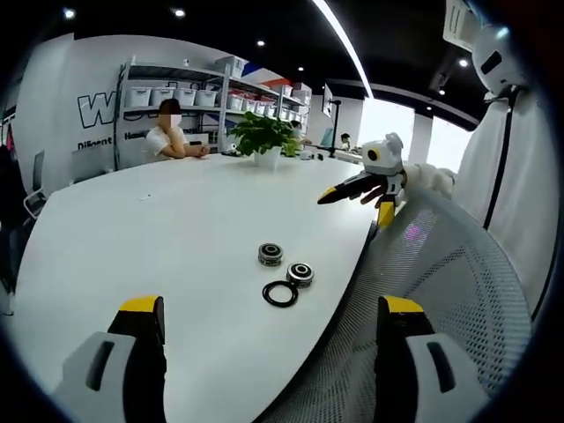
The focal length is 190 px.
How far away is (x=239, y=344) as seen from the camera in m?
0.169

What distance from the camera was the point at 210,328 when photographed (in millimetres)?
181

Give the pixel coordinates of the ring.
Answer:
(300, 274)

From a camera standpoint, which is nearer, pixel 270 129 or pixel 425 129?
pixel 270 129

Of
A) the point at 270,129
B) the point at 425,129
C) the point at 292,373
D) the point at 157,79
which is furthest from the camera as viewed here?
the point at 425,129

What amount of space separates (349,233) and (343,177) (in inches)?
27.99

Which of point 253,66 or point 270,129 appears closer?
point 270,129

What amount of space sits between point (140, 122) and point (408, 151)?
627.6 centimetres

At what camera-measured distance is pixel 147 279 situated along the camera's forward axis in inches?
8.74

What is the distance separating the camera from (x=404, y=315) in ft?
0.236

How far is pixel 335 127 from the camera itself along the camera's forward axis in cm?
205.9

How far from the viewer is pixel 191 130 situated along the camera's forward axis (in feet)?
8.568

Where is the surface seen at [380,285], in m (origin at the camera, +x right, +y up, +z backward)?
(0.157, -0.107, -0.241)

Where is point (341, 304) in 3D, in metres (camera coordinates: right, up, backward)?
(0.100, -0.142, -0.259)

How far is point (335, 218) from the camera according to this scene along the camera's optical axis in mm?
506

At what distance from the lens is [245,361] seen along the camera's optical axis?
0.491 ft

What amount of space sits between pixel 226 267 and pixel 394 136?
380 millimetres

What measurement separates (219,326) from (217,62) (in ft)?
10.970
